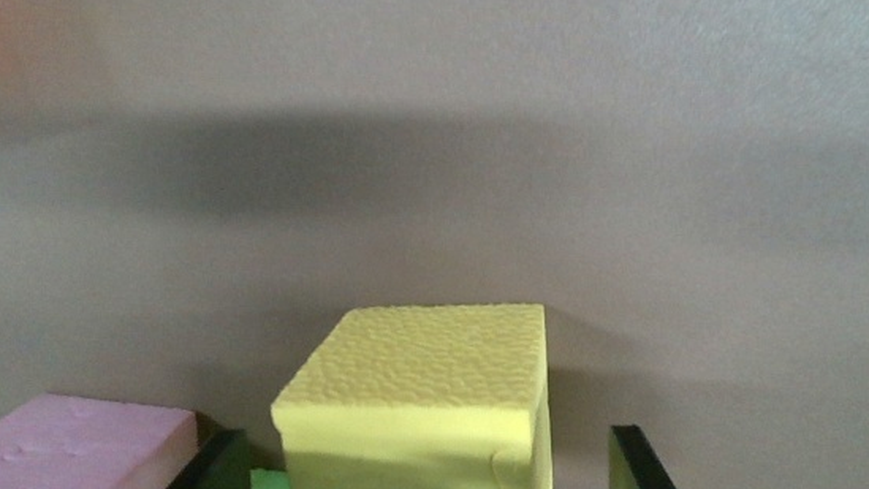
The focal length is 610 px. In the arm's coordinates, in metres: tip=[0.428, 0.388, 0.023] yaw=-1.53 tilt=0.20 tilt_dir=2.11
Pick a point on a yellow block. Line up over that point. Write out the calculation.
Yellow block: at (412, 421)
Going straight down, the gripper lands at: (430, 437)
Gap right in the picture ≈ 0.004 m
Gap up in the picture ≈ 0.024 m
Picture right, in the arm's axes = (cos(yaw), sin(yaw)) = (cos(-1.53), sin(-1.53)) = (0.041, -0.999)
Picture up, in the arm's axes = (-sin(yaw), cos(yaw)) = (0.999, 0.041)
Move = gap right · picture right + gap up · picture up = 0.004 · (0.041, -0.999) + 0.024 · (0.999, 0.041) = (0.024, -0.003) m
New position = tip + move = (0.428, 0.388) + (0.024, -0.003) = (0.452, 0.385) m
Length of the move = √(0.024² + (-0.003)²) = 0.024 m
Lined up before the move (within 0.02 m)? 0.024 ≥ 0.02, so no
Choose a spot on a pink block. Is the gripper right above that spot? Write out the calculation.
Pink block: at (64, 461)
Going straight down, the gripper lands at: (430, 437)
Gap right in the picture ≈ -0.115 m
Gap up in the picture ≈ -0.019 m
Picture right, in the arm's axes = (cos(yaw), sin(yaw)) = (cos(-1.53), sin(-1.53)) = (0.041, -0.999)
Picture up, in the arm's axes = (-sin(yaw), cos(yaw)) = (0.999, 0.041)
Move = gap right · picture right + gap up · picture up = -0.115 · (0.041, -0.999) + (-0.019) · (0.999, 0.041) = (-0.024, 0.114) m
New position = tip + move = (0.428, 0.388) + (-0.024, 0.114) = (0.404, 0.502) m
Length of the move = √((-0.024)² + 0.114²) = 0.116 m
Lined up (within 0.02 m)? 0.116 ≥ 0.02, so no
